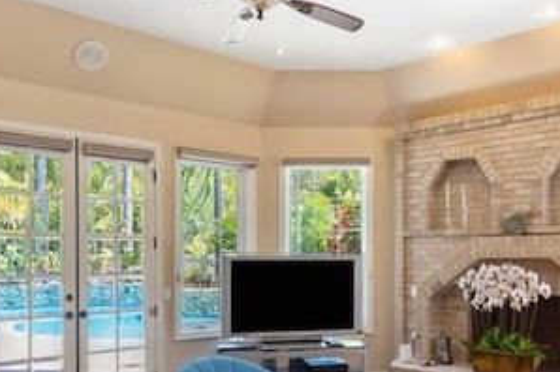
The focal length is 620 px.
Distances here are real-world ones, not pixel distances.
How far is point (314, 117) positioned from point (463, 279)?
222cm

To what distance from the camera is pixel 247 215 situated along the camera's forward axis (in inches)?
250

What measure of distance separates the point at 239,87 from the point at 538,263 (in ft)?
10.4

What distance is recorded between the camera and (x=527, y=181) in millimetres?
5252

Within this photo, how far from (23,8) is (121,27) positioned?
713mm

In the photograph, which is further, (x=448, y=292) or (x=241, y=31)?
(x=448, y=292)

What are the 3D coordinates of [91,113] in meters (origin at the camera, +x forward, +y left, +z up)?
(5.42, 1.58, 0.58)

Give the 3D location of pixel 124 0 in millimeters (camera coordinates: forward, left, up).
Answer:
(4518, 1056, 1252)

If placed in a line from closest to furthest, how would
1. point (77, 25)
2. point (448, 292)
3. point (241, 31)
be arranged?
point (241, 31), point (77, 25), point (448, 292)

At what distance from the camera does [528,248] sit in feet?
16.6

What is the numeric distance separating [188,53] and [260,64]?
0.75m

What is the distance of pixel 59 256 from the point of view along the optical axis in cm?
519

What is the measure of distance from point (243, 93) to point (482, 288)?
2877 mm

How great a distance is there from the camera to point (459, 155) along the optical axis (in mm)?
5743

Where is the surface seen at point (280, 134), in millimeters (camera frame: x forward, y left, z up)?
(6469, -22, 511)

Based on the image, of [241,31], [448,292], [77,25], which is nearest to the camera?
[241,31]

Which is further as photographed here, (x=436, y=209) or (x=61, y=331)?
(x=436, y=209)

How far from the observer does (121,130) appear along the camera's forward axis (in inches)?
220

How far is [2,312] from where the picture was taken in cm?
487

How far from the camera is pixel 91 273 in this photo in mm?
5332

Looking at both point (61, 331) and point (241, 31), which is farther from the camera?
point (61, 331)

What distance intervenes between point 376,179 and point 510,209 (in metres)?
1.47

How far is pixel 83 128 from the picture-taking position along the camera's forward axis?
538 centimetres
